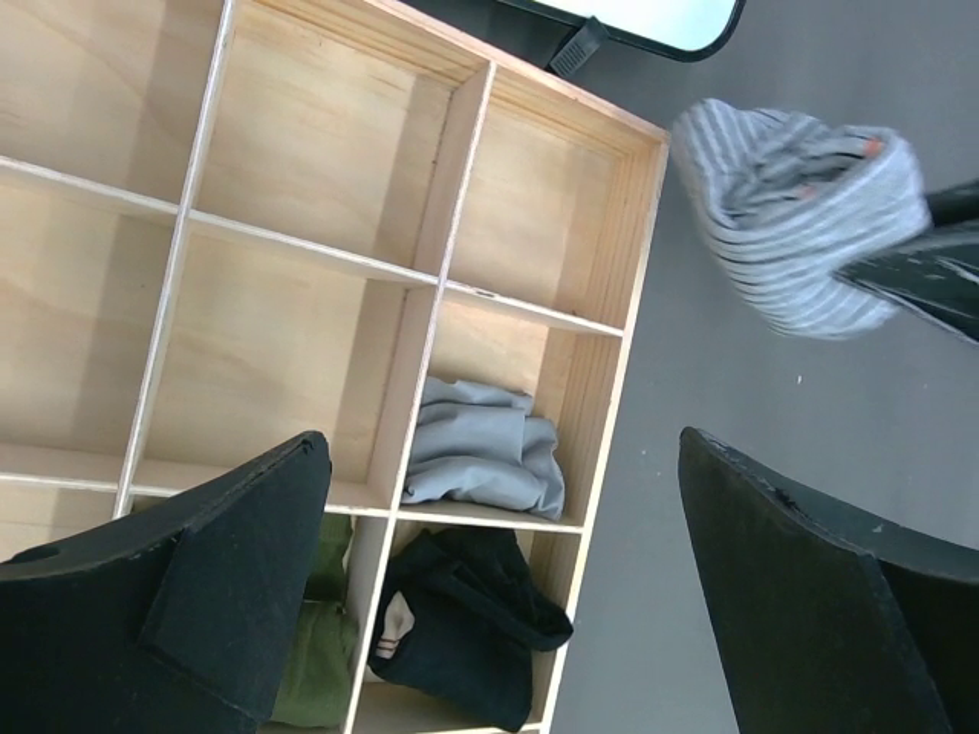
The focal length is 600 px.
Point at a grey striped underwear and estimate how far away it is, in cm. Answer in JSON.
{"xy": [797, 194], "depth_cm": 23.3}
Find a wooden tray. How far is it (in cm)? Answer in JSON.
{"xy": [283, 210], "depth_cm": 28.8}
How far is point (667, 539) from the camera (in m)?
0.413
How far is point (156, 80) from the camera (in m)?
0.259
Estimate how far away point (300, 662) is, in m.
0.259
